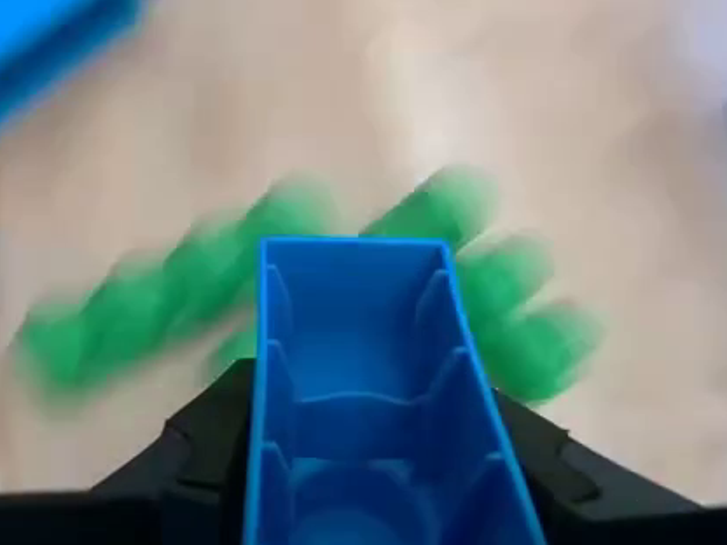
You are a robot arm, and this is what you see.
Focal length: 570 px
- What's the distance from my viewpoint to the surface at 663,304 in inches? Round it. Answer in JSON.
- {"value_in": 11}
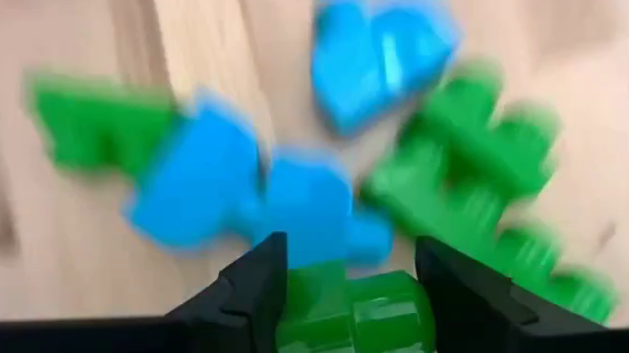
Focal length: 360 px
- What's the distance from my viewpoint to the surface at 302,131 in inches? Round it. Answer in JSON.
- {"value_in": 8}
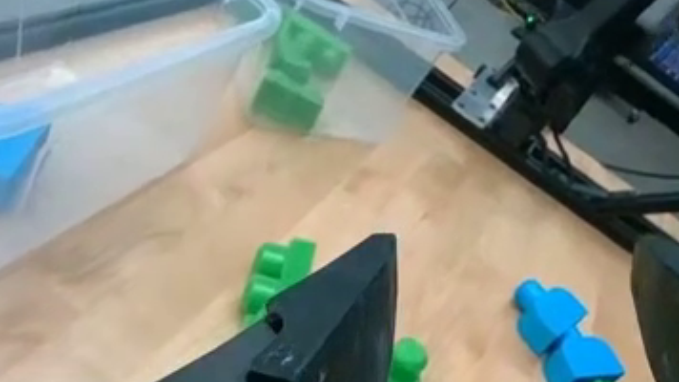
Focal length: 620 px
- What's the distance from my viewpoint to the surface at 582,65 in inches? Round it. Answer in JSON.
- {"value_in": 26}
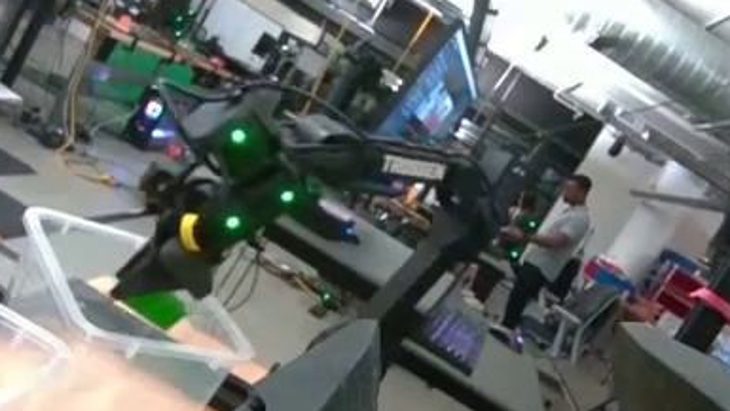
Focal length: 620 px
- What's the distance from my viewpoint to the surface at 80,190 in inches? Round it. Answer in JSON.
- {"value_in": 148}
